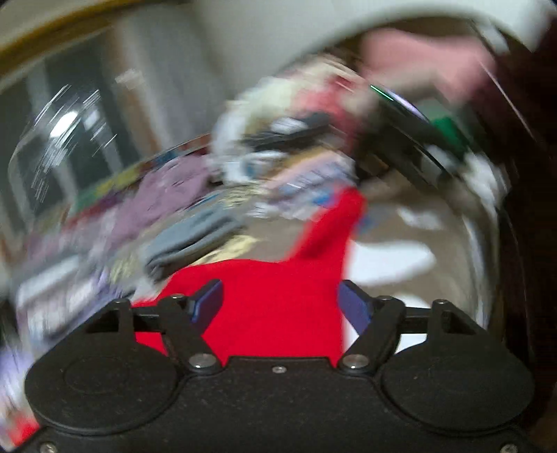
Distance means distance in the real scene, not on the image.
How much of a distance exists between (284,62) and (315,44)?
11.04 inches

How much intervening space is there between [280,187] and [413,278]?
0.353 m

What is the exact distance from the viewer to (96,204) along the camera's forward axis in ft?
4.670

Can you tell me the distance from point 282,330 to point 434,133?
281 millimetres

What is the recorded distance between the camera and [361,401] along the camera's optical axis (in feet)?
0.143

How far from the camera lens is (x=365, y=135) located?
31.3 cm

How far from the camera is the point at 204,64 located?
69.22 inches

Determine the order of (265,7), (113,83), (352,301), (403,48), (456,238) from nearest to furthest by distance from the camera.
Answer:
(352,301) < (456,238) < (403,48) < (265,7) < (113,83)

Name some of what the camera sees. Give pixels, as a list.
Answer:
- red knit garment (275,296)

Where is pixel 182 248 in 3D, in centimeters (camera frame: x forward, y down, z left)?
(50.6, 5.2, 19.9)

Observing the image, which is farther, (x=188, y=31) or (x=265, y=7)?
(x=188, y=31)

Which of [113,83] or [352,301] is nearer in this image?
[352,301]

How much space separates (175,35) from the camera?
157.4 cm

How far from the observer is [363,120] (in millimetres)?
304

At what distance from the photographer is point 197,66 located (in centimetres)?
171.9

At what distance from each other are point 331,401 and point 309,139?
0.517m

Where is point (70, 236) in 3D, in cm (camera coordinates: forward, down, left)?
(122.1, 7.6, 129.9)

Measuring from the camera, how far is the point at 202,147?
184.2 cm
